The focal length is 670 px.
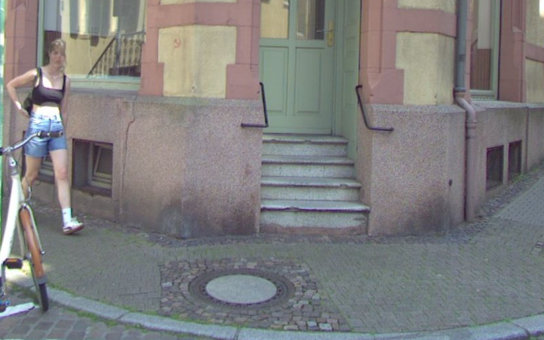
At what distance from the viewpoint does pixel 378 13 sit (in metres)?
6.12

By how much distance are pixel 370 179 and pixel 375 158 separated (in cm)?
19

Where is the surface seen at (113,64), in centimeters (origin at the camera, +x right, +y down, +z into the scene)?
(-222, -141, 911)

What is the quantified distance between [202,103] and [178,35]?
0.67m

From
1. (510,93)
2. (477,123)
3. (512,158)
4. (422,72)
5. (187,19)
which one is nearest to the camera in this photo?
(187,19)

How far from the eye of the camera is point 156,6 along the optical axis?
6.04m

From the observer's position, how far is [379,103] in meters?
6.08

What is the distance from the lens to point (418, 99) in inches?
246

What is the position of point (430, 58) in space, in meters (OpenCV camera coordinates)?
(1.41, -0.97, 6.22)

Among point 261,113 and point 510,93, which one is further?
point 510,93

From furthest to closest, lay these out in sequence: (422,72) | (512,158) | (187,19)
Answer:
(512,158), (422,72), (187,19)

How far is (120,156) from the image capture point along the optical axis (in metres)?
6.38

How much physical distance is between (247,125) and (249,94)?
29 centimetres

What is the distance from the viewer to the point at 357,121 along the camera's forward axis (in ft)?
21.6

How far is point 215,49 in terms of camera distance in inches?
230

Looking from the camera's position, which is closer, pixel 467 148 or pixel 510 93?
pixel 467 148

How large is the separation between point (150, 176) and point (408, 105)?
2.37 meters

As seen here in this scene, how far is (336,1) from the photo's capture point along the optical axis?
7007 millimetres

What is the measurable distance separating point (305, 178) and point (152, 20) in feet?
6.61

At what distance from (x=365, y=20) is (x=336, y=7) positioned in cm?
78

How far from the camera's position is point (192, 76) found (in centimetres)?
582

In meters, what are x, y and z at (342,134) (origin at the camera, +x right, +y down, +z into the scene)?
(0.68, -0.35, 6.89)

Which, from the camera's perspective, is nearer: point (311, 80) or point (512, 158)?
point (311, 80)
